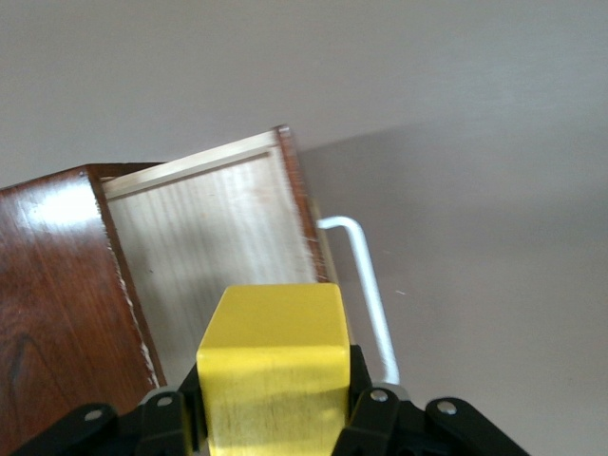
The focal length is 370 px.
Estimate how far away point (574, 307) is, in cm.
43.2
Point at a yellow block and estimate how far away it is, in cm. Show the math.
Pixel: (273, 358)
Edge pixels: (198, 370), (349, 370)
Apparent size = 349 - 198 = 151 px
Physical size: about 4.9 cm
Distance from the camera = focal length * physical size / apparent size = 370 * 4.9 / 151 = 12.0 cm
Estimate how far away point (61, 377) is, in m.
0.274
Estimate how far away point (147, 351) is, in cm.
26.1
